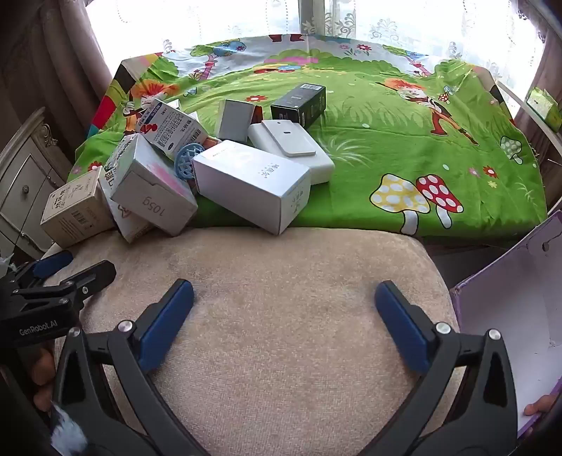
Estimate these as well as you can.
What's the distance between the white box at pixel x=264, y=187 and the black box at pixel x=301, y=106? I need it in m.
0.148 metres

Let's figure out how wide the white box at pixel x=264, y=187 is. I need it in m.
0.051 metres

Which is the more faraway one, the beige cushion or the white box at pixel x=264, y=187?
The white box

